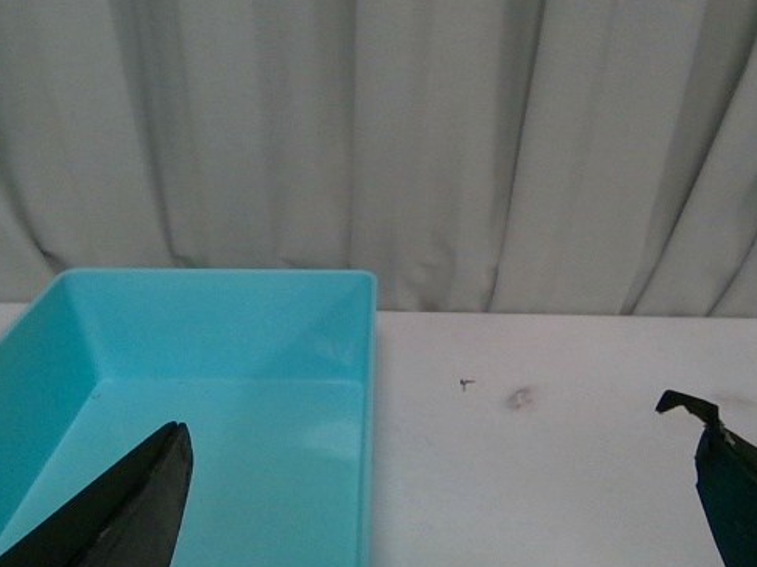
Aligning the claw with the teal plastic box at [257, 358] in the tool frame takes 10.4 cm to the left and 22.5 cm down.
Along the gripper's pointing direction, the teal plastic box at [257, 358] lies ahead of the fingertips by 33.2 cm.
